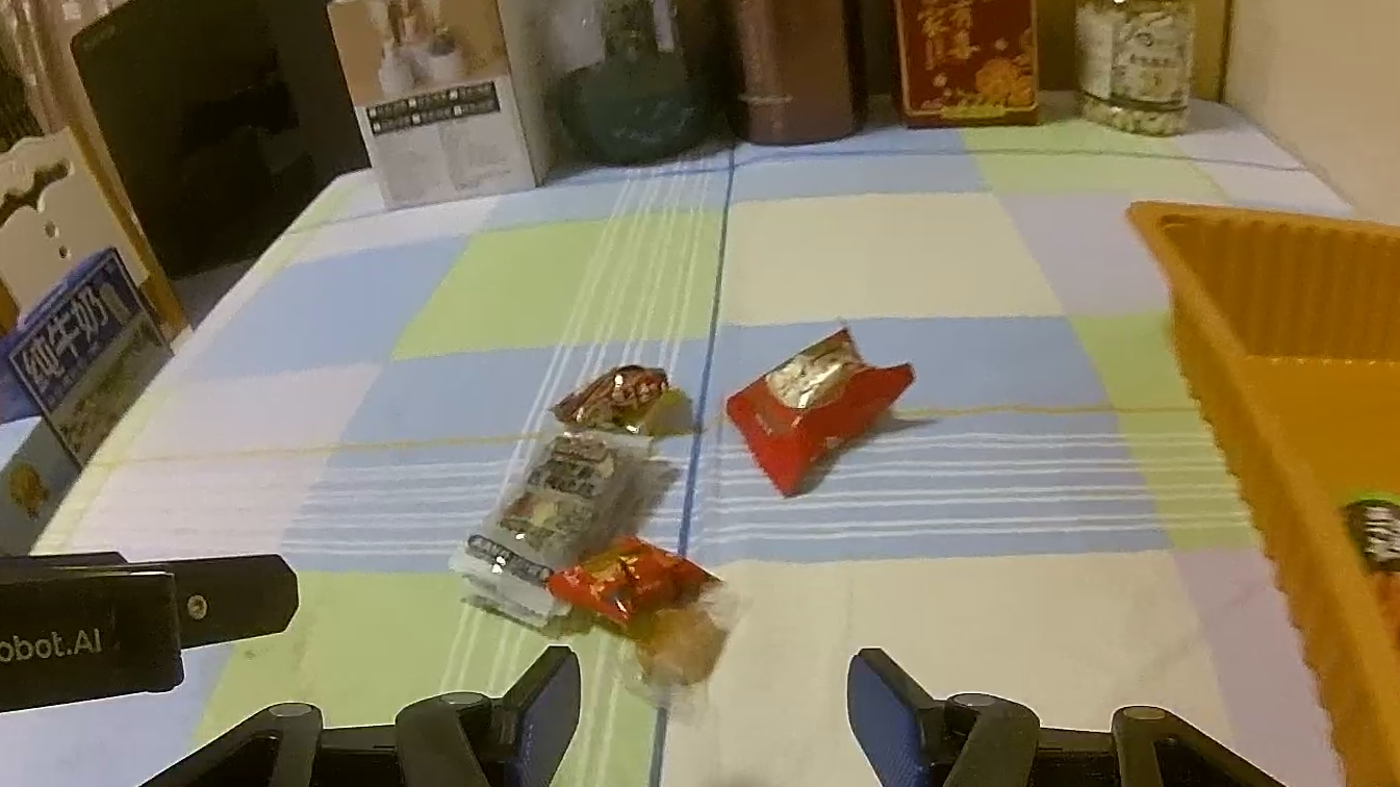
**Whats the length of the red packet @ (820, 399)
Answer in a sentence.**
The estimated length of the red packet @ (820, 399) is 2.1 inches.

**depth from camera for the red packet @ (820, 399)
Answer in a sentence.**
From the viewpoint of this photo, the red packet @ (820, 399) is 11.1 inches away.

**Taking depth into account, what's the distance between the red packet @ (820, 399) and the orange tray @ (1347, 361)? Answer in a sentence.**
The distance from the red packet @ (820, 399) to the orange tray @ (1347, 361) is 10.8 inches.

**Set the gripper width for the red packet @ (820, 399): how wide is it? Answer in a sentence.**
The span of the red packet @ (820, 399) from edge to edge is 1.5 inches.

**What's the distance from my viewpoint to the orange tray? Answer in a sentence.**
Measured from the camera, the orange tray is 11.2 inches away.

